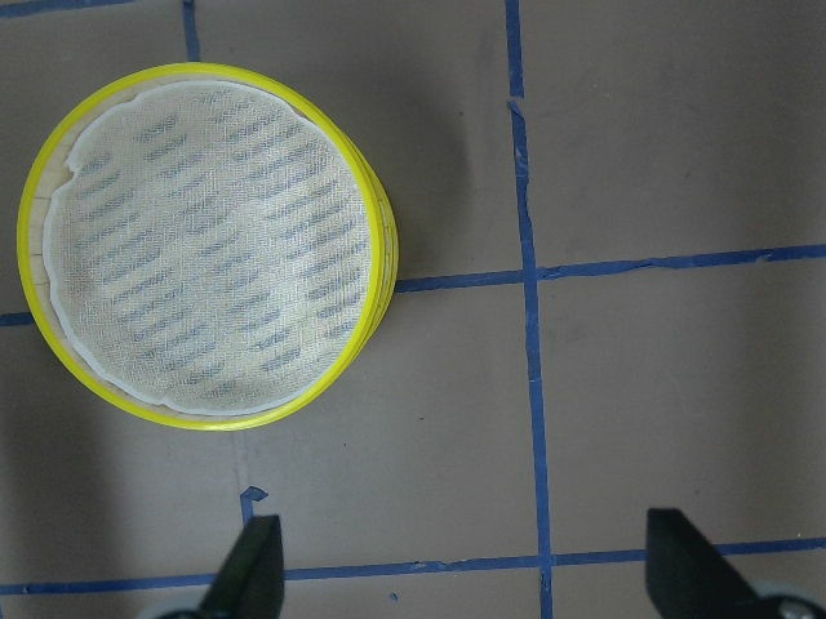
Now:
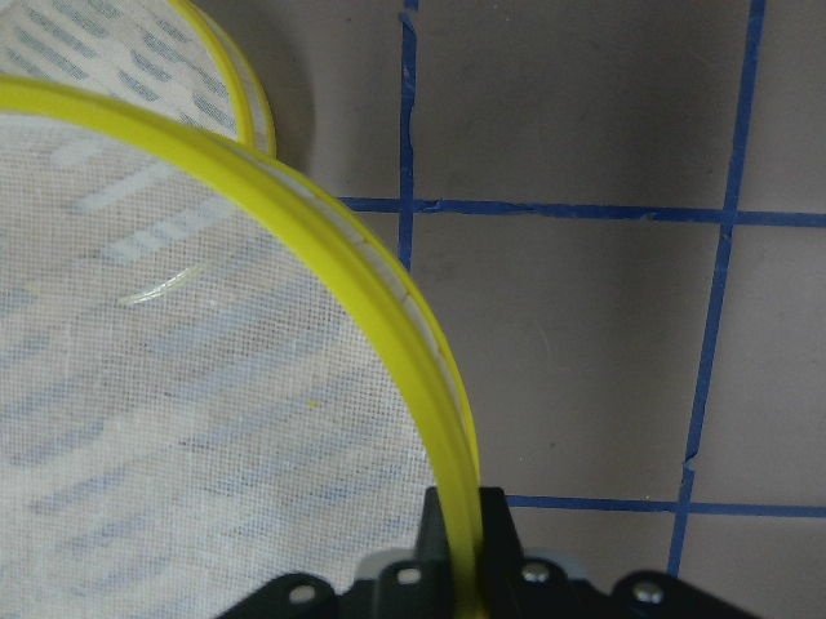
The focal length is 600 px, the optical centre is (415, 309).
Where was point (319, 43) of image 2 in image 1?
[436, 137]
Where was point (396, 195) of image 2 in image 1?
[520, 266]
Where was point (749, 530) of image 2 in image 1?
out of view
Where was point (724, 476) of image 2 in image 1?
out of view
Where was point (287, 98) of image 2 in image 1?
[410, 190]
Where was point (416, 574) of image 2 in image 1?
on the gripper
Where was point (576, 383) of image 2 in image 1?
[713, 427]
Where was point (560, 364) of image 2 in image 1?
[695, 410]
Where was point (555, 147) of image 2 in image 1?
[666, 204]
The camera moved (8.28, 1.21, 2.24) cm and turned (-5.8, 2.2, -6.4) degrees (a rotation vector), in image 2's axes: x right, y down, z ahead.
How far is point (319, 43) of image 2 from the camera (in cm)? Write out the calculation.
Same point in image 1: (436, 137)
Lens distortion: small
Corrected for the turn = (436, 137) rotated by (5.8, -2.2, 6.4) degrees = (436, 72)
Shift in x = 436 - 319 = 117 px
Pixels from centre = 436 - 415 = 21 px
Depth = (focal length * move right - pixels from centre * move ahead) / shift = (600 * 8.28 - 21 * 2.24) / 117 = (4968 - 47.04) / 117 = 4920.96 / 117 = 42.1 cm
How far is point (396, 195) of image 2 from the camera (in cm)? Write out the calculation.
Same point in image 1: (520, 266)
Lens distortion: small
Corrected for the turn = (520, 266) rotated by (5.8, -2.2, 6.4) degrees = (505, 216)
Shift in x = 505 - 396 = 109 px
Pixels from centre = 505 - 415 = 90 px
Depth = (focal length * move right - pixels from centre * move ahead) / shift = (600 * 8.28 - 90 * 2.24) / 109 = (4968 - 201.6) / 109 = 4766.4 / 109 = 43.7 cm
